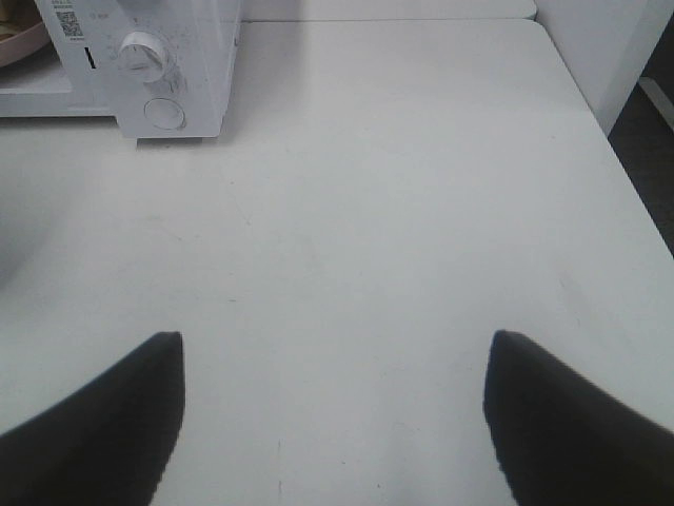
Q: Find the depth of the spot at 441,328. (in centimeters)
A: It's about 39.8 centimeters away.
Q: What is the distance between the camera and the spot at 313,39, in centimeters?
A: Depth: 65.4 centimeters.
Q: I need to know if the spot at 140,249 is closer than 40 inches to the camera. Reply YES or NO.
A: YES
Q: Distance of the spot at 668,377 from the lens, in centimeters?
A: The depth is 37.6 centimeters.
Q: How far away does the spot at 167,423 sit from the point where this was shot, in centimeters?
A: Depth: 10.8 centimeters.
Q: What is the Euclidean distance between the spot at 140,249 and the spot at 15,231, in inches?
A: My estimate is 4.5 inches.
